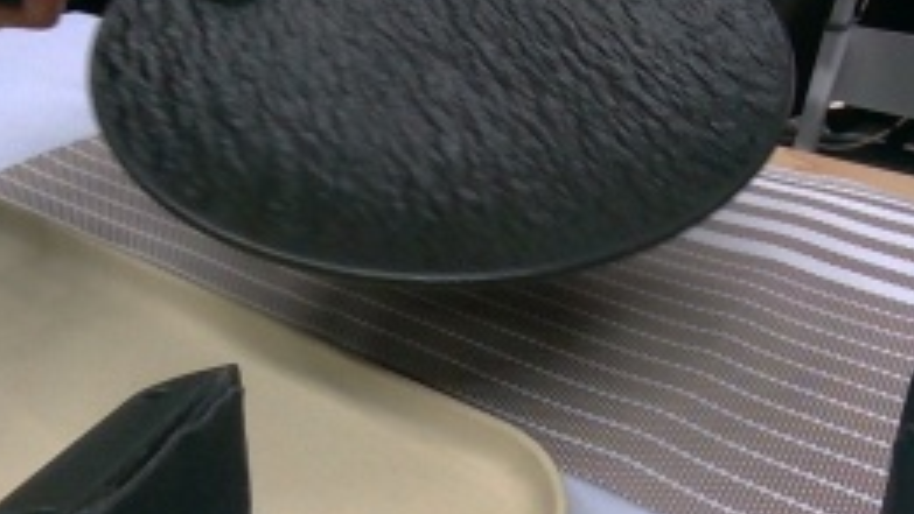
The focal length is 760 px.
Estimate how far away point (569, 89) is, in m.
0.240
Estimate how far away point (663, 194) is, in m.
0.214
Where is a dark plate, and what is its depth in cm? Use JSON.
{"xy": [460, 113], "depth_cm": 23.5}
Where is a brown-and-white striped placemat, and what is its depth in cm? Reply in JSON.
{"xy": [698, 365], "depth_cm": 25.6}
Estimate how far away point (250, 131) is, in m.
0.226
